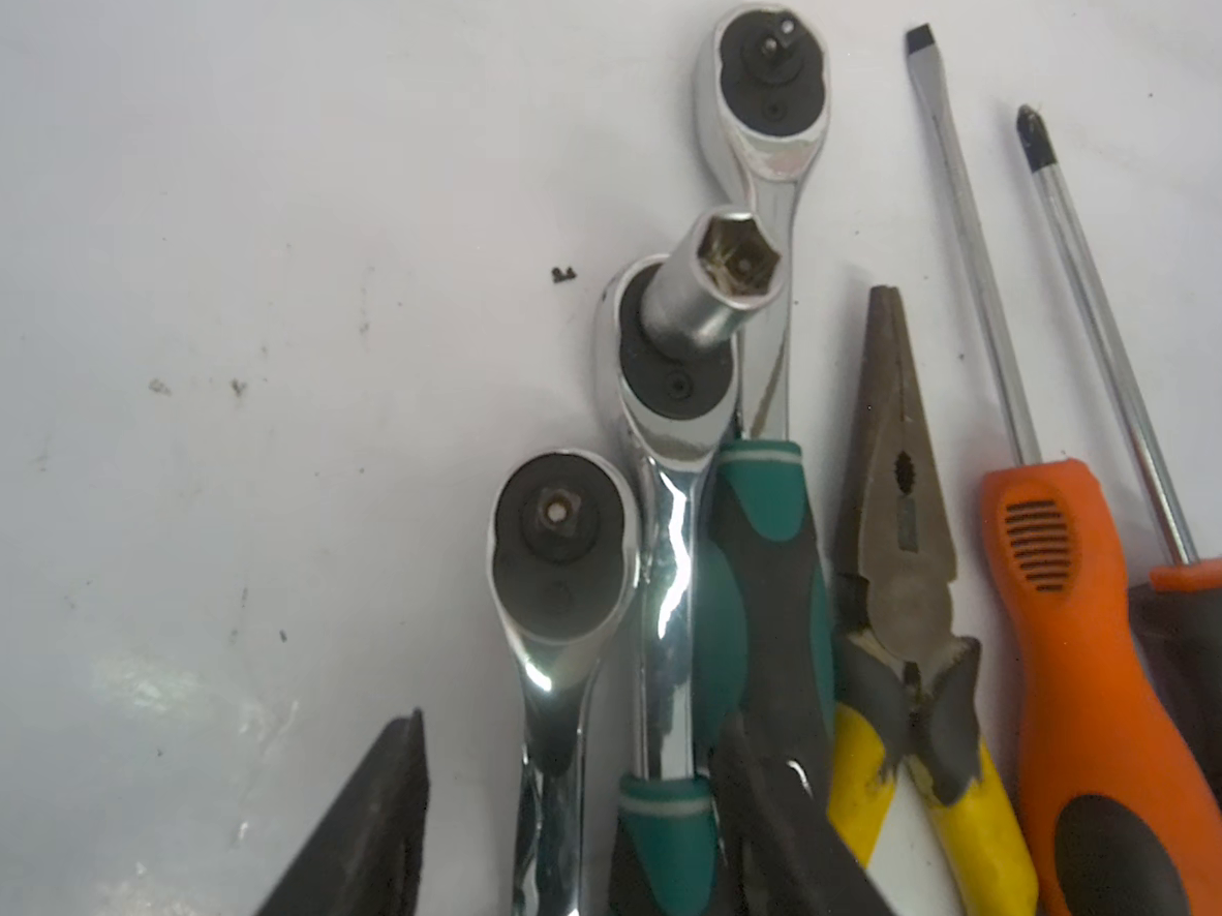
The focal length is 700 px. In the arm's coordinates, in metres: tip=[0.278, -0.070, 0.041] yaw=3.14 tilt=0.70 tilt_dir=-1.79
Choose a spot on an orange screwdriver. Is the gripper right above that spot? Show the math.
Orange screwdriver: at (1119, 814)
Where the gripper would land: (544, 721)
Gap right in the image: about 0.099 m
Gap up in the image: about -0.016 m
Image right, in the arm's axes = (cos(yaw), sin(yaw)) = (cos(3.14), sin(3.14)) = (-1.000, 0.002)
Image up, in the arm's axes = (-sin(yaw), cos(yaw)) = (-0.002, -1.000)
Move = gap right * image right + gap up * image up = 0.099 * (-1.000, 0.002) + (-0.016) * (-0.002, -1.000) = (-0.099, 0.016) m
Goal = tip + move = (0.278, -0.070) + (-0.099, 0.016) = (0.179, -0.054) m
Length of the move = sqrt((-0.099)^2 + 0.016^2) = 0.100 m
Lined up (within 0.02 m)? 0.100 >= 0.02, so no
